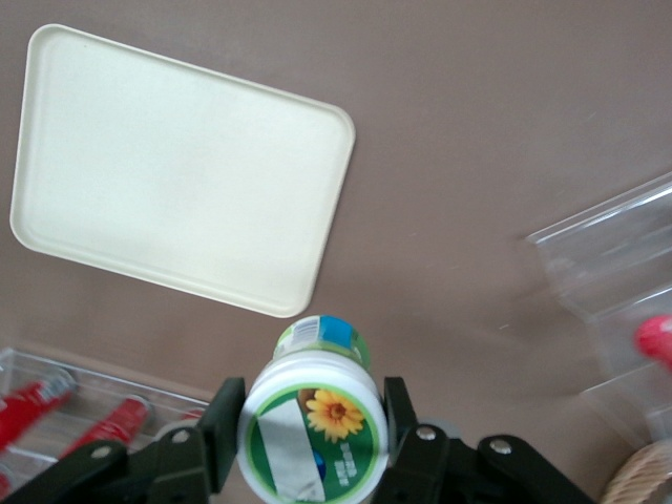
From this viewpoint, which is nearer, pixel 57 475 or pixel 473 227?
pixel 57 475

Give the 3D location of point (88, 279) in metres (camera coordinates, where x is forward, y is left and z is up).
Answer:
(0.522, 0.328, -0.035)

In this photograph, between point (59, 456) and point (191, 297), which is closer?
point (191, 297)

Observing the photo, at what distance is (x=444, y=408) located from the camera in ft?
1.841

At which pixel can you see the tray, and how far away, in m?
(180,168), 0.490 m

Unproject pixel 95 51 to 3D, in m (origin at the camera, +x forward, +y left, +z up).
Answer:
(0.461, 0.283, 0.231)

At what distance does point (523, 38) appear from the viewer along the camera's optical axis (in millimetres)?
458

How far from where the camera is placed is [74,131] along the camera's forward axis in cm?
48.0

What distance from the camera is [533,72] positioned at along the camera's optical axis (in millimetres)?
466

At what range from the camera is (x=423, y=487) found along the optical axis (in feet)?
0.254

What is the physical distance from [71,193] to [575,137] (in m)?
0.618

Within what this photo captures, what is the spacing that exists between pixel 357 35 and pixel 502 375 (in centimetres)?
47.1

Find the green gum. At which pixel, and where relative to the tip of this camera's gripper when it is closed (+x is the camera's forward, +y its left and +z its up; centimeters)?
(311,424), offset (-1.7, 0.0, -0.6)

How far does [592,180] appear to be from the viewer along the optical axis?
1.613ft

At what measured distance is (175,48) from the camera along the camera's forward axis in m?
0.461

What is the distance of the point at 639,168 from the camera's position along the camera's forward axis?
1.601ft

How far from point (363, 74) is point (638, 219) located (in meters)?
0.386

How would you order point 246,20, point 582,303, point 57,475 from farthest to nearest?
point 582,303, point 246,20, point 57,475

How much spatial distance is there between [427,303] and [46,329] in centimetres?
50.9
